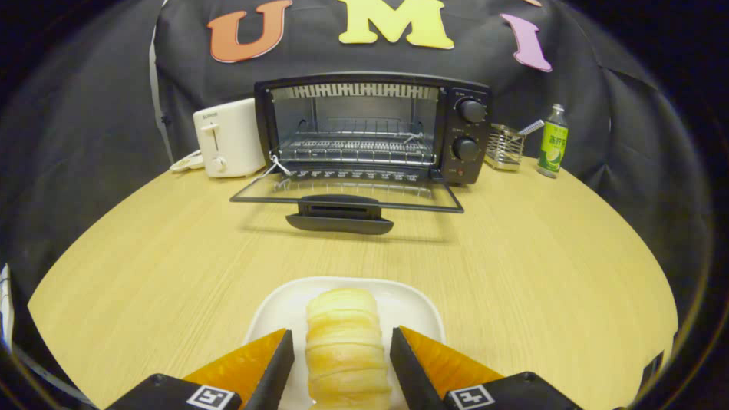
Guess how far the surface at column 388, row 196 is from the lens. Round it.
34 cm

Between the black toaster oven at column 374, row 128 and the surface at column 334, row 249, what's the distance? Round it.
38 cm

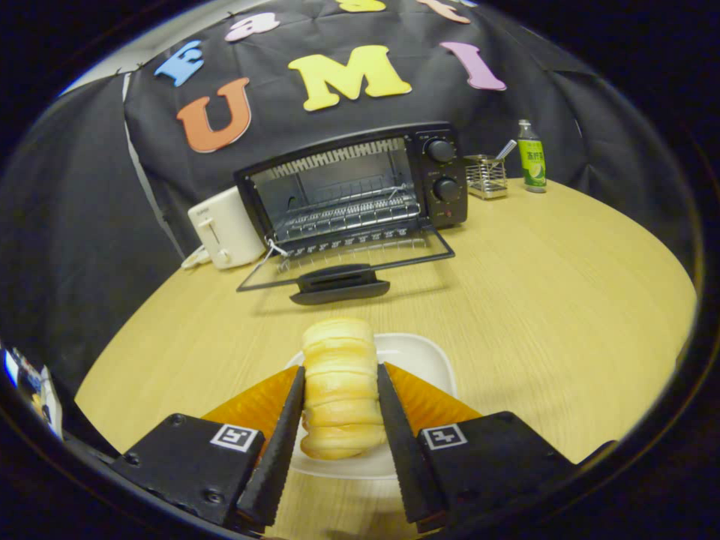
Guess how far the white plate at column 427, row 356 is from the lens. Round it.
17 cm

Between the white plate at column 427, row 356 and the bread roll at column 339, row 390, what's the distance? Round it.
9 cm

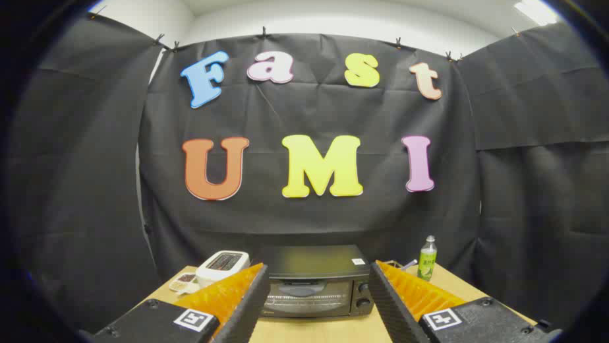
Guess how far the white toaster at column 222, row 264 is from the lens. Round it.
56 cm

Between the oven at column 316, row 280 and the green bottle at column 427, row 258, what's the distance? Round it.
43 cm

